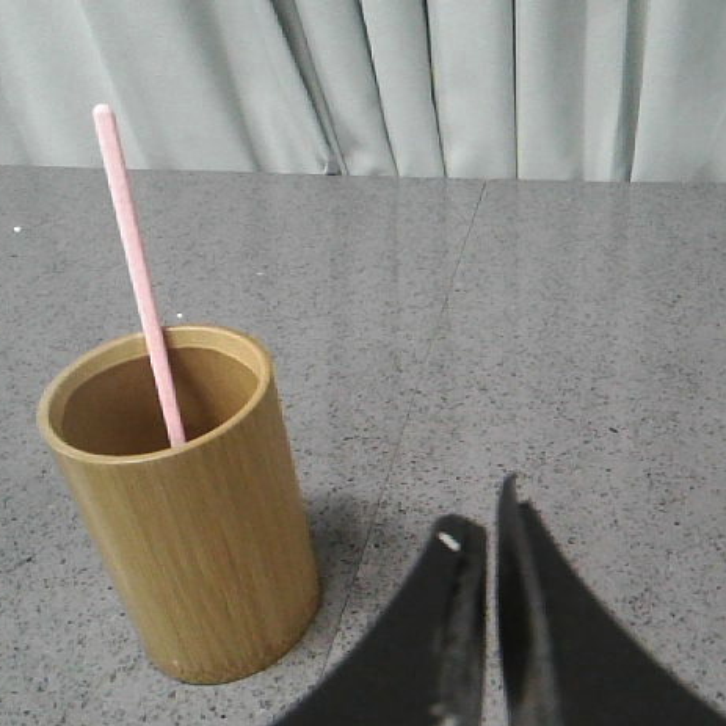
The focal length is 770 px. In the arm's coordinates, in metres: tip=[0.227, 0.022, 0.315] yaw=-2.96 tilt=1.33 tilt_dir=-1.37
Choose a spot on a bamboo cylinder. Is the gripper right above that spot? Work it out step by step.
Bamboo cylinder: pixel (198, 526)
Where the gripper would land: (492, 570)
Error right in the image ≈ -0.109 m
Error up in the image ≈ 0.116 m
Image right, in the arm's axes = (cos(yaw), sin(yaw)) = (cos(-2.96), sin(-2.96)) = (-0.984, -0.181)
Image up, in the arm's axes = (-sin(yaw), cos(yaw)) = (0.181, -0.984)
Move = error right × image right + error up × image up = -0.109 × (-0.984, -0.181) + 0.116 × (0.181, -0.984) = (0.128, -0.094) m
Goal = tip + move = (0.227, 0.022) + (0.128, -0.094) = (0.355, -0.072) m
Distance to move = √(0.128² + (-0.094)²) = 0.159 m
Lined up (within 0.02 m)? 0.159 ≥ 0.02, so no
